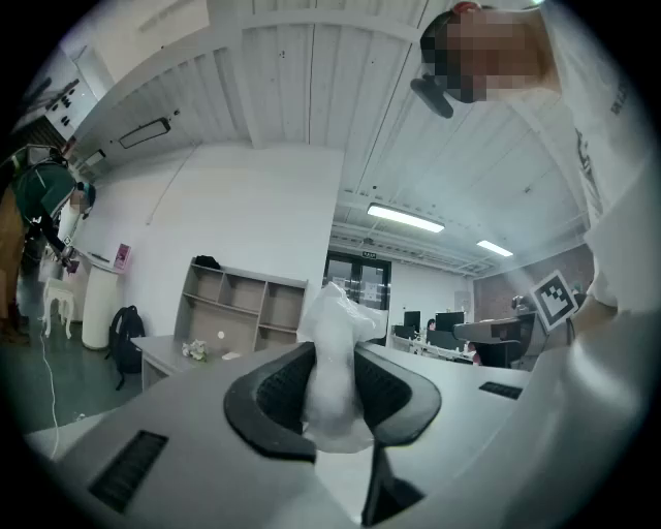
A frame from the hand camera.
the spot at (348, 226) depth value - 2.79 m
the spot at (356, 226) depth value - 2.77 m
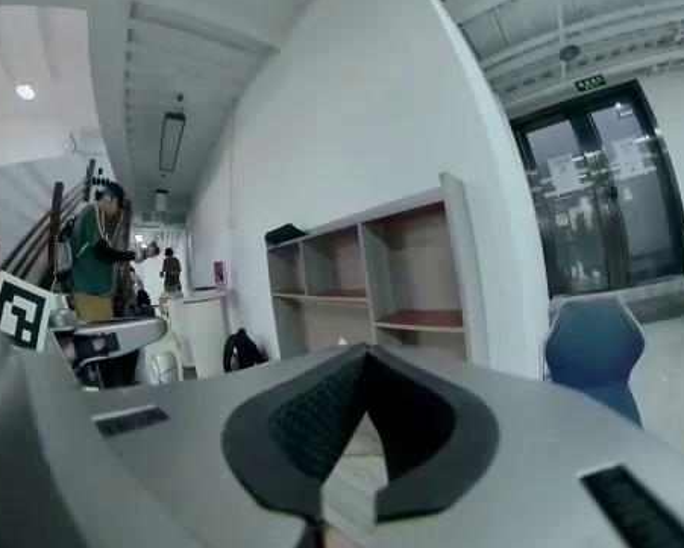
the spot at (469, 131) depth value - 0.44 m
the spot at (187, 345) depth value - 1.98 m
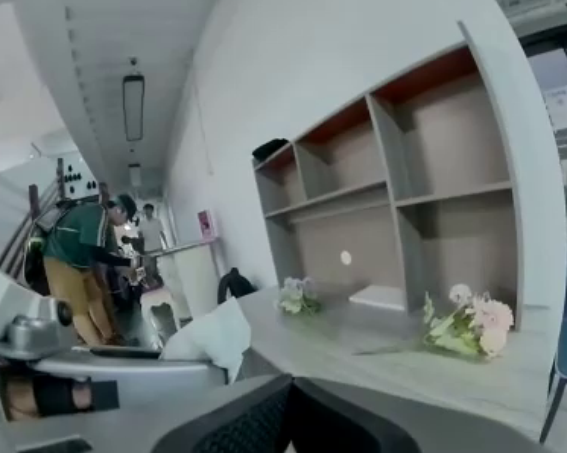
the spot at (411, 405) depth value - 0.06 m
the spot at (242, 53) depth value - 1.18 m
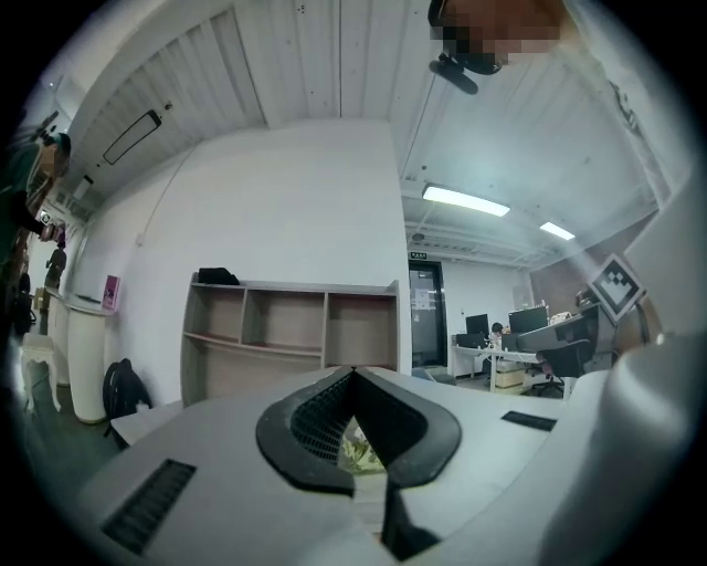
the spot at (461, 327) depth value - 3.13 m
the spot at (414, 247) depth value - 3.31 m
